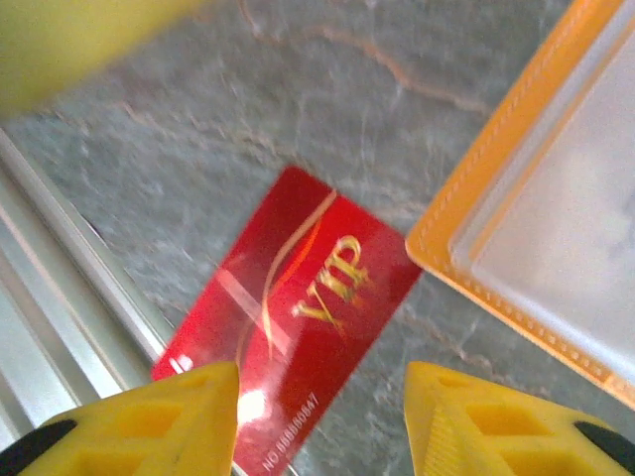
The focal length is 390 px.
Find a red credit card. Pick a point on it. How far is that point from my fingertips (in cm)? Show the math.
Where the fingertips would meet: pixel (323, 380), depth ≈ 9.3 cm
Red credit card: pixel (316, 275), depth ≈ 11.7 cm
Forward = object depth - fingertip depth = 11.7 - 9.3 = 2.4 cm
Right of the fingertips ≈ -0.2 cm
Down from the fingertips ≈ -2.3 cm
Distance = √(forward² + right² + down²) = √(2.4² + (-0.2)² + (-2.3)²) = 3.3 cm
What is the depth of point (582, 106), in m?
0.094
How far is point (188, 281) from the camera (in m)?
0.130
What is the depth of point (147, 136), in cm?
14.2
